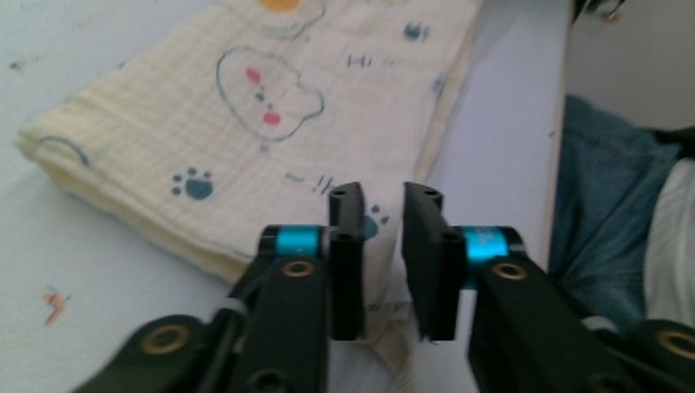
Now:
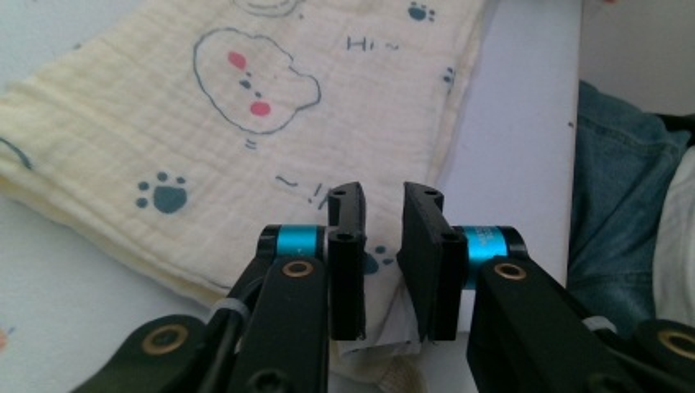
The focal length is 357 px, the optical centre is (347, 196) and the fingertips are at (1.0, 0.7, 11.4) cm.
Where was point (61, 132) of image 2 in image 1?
[111, 135]
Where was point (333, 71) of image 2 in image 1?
[335, 85]
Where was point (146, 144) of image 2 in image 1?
[178, 145]
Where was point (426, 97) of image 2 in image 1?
[417, 106]
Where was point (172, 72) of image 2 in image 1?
[199, 85]
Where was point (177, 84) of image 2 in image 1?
[203, 95]
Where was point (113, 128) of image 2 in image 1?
[152, 132]
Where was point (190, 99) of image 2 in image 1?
[214, 107]
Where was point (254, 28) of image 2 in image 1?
[268, 48]
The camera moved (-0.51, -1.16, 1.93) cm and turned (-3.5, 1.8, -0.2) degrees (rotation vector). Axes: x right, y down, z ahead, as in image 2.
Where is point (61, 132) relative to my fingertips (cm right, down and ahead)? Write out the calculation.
Same point in image 1: (111, 135)
Lens distortion: small
With the camera's turn undone = (111, 135) rotated by (3.5, -1.8, 0.2) degrees = (92, 110)
Parallax in x = 92 - 61 = 31 px
Pixels from centre = 92 - 347 = -255 px
Depth = (focal length × move right - pixels from centre × move ahead) / parallax = (357 × (-0.51) - (-255) × 1.93) / 31 = (-182.07 - (-492.15)) / 31 = 310.08 / 31 = 10.0 cm
Right of the camera = (x - centre x) × depth / focal length = (61 - 347) × 10.0 / 357 = -8.0 cm
Down from the camera = (y - centre y) × depth / focal length = (132 - 196) × 10.0 / 357 = -1.8 cm
Offset = (right, down, depth) - fingertips = (-8.0, -1.8, 10.0) - (1.0, 0.7, 11.4) = (-9.0, -2.5, -1.4) cm
Between the fingers? no
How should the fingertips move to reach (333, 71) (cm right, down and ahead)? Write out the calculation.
Same point in image 1: (335, 85)
Lens distortion: small, but there's too little parallax to triangulate reliably
Depth by eye ≈ 17.1 cm
Right of the camera = (x - centre x) × depth / focal length = (333 - 347) × 17.1 / 357 = -0.7 cm
Down from the camera = (y - centre y) × depth / focal length = (71 - 196) × 17.1 / 357 = -6.0 cm
Offset = (right, down, depth) - fingertips = (-0.7, -6.0, 17.1) - (1.0, 0.7, 11.4) = (-1.7, -6.7, 5.7) cm
Between the fingers? no
